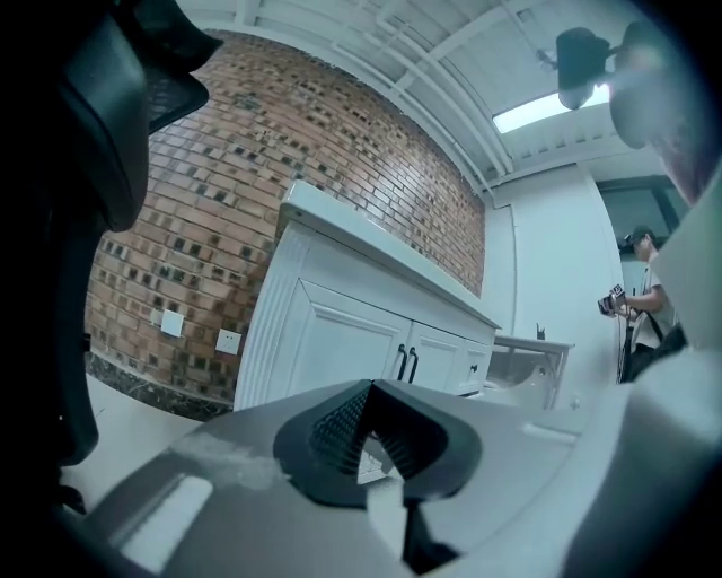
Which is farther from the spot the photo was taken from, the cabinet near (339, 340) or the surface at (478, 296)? The surface at (478, 296).
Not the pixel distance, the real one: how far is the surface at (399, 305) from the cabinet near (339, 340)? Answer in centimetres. 16.3cm.
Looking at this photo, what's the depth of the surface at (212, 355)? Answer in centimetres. 50.7cm.
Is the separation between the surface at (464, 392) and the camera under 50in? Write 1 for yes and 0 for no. 1
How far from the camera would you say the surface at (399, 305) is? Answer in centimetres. 39.1cm.
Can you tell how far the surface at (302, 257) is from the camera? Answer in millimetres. 275mm.
